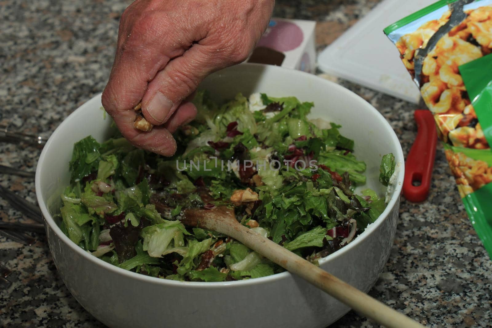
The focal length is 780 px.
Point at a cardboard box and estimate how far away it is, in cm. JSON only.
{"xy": [287, 45], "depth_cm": 74.8}
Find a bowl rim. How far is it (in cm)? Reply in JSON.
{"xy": [244, 281], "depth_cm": 46.3}
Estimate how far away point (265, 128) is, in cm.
65.9
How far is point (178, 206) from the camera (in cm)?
57.4
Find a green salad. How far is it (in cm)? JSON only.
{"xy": [221, 172], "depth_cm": 61.3}
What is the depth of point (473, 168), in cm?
58.1
